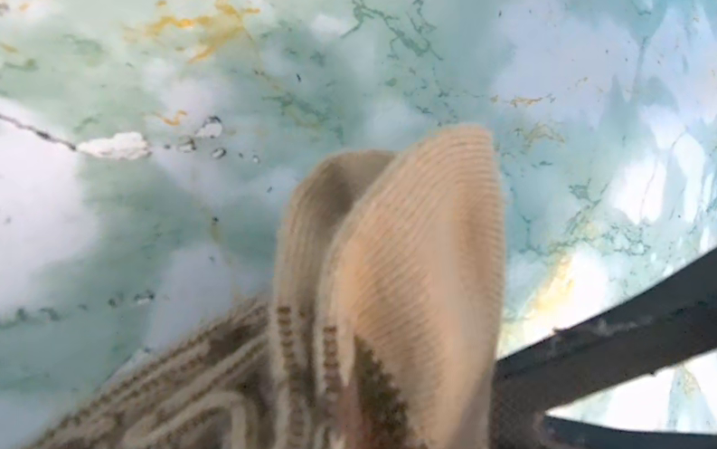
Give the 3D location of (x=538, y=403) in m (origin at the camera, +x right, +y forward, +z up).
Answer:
(0.030, 0.103, -0.027)

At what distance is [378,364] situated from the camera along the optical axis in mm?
84

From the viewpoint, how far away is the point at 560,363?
98mm

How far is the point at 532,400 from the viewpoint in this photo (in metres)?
0.103

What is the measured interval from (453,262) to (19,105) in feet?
0.221

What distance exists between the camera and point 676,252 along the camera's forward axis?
0.872 feet

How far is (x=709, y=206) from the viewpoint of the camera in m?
0.299

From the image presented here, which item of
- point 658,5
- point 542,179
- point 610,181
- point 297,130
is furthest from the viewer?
point 658,5

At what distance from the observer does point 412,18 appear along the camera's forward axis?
150 mm

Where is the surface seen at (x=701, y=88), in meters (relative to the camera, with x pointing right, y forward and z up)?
(0.173, 0.305, 0.065)

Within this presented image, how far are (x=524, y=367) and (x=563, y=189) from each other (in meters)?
0.112

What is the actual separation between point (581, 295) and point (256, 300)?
0.130 metres

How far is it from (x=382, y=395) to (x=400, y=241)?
0.020m

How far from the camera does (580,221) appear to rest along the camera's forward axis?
0.206m

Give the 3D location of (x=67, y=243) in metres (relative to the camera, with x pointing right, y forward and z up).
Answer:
(-0.044, 0.091, -0.002)

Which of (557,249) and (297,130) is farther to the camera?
(557,249)

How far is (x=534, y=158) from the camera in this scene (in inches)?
7.38

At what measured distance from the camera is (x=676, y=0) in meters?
0.291

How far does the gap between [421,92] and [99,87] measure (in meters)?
0.081

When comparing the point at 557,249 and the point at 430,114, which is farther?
the point at 557,249

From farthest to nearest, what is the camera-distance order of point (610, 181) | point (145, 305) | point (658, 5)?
1. point (658, 5)
2. point (610, 181)
3. point (145, 305)

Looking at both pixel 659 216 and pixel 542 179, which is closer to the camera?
pixel 542 179
